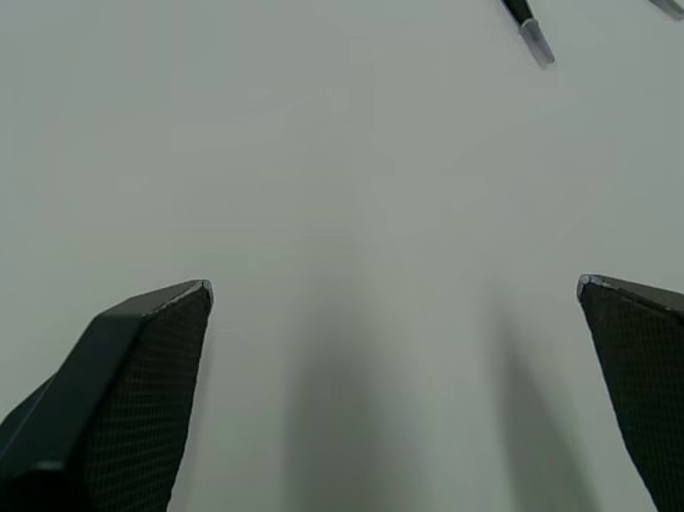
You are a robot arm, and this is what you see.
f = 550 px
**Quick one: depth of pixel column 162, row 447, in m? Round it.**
It's 0.08 m away.

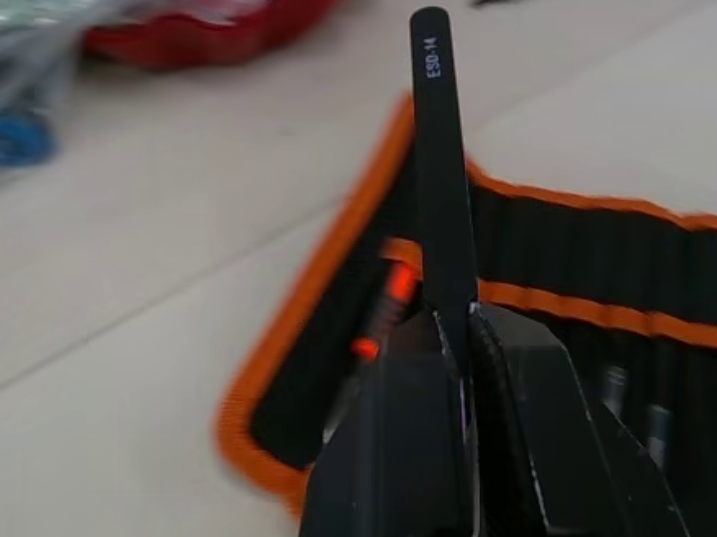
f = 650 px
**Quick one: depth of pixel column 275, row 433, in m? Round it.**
It's 0.22 m away.

